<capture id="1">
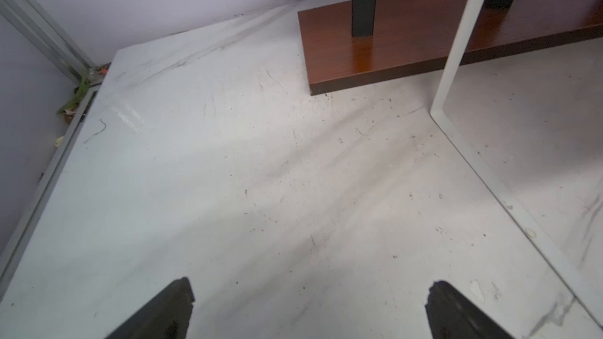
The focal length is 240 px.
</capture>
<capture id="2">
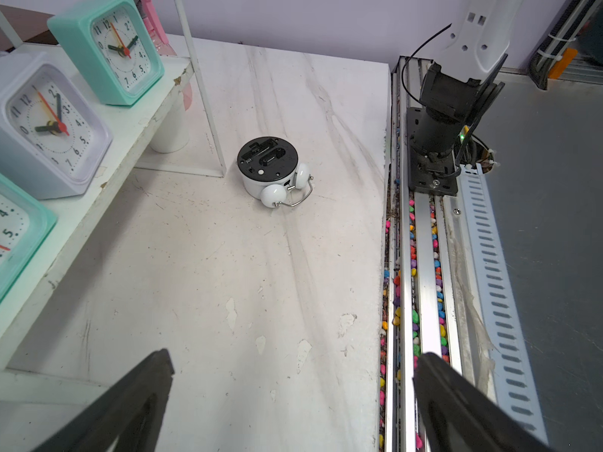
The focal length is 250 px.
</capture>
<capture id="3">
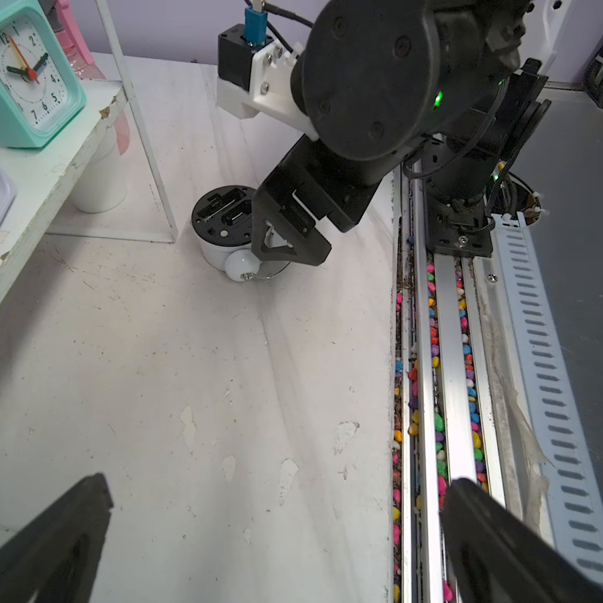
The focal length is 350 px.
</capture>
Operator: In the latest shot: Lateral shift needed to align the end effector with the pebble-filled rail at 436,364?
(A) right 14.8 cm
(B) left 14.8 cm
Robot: (A)
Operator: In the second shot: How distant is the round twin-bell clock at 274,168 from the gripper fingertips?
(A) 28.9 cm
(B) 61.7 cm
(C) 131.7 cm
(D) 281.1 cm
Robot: (A)
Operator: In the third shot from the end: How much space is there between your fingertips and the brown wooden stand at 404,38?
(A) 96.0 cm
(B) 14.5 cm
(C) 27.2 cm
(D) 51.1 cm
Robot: (C)
